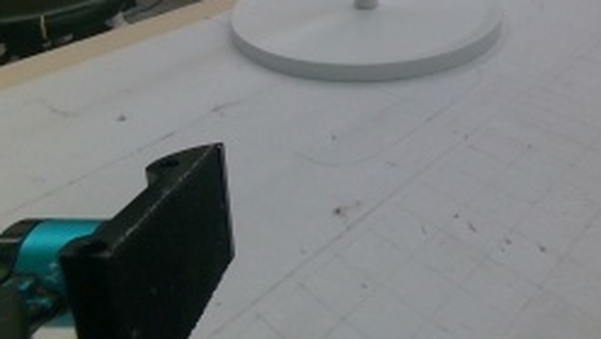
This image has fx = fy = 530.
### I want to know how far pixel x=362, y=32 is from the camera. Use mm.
367

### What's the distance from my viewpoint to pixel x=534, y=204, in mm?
228

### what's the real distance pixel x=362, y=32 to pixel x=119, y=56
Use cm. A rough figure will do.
17

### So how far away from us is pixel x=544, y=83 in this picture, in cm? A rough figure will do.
31

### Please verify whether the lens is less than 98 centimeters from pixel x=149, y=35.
yes

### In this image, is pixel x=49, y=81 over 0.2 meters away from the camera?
yes

